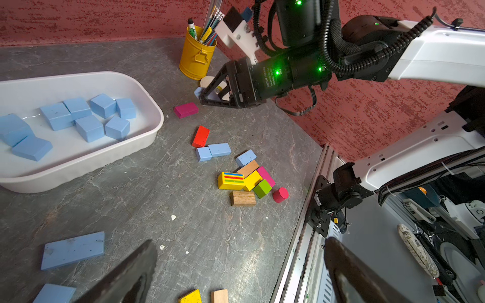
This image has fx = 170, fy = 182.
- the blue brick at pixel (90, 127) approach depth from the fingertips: 22.8cm.
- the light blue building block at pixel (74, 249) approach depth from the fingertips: 8.7cm.
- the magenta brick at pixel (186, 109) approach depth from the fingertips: 39.5cm.
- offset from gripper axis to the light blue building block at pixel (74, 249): Left by 22.5cm, down by 12.9cm.
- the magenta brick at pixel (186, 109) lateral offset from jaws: Left by 14.7cm.
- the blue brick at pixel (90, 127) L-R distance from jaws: Left by 27.1cm.
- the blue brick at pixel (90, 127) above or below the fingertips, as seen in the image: Above.
